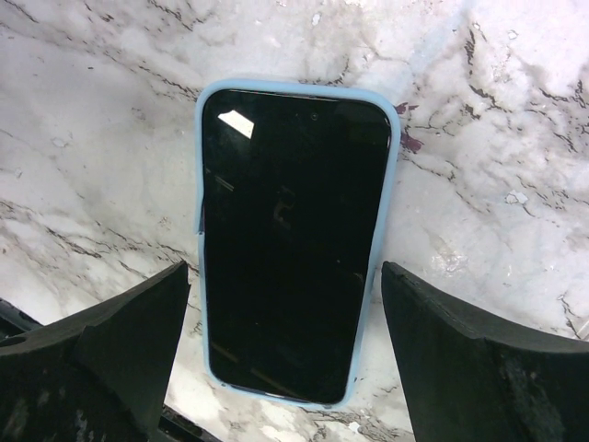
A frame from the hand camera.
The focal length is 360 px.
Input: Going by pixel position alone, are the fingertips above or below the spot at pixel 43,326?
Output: above
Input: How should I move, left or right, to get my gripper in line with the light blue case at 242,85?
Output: left
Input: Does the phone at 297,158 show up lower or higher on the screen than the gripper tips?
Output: higher
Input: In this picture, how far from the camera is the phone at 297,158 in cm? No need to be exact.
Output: 13 cm
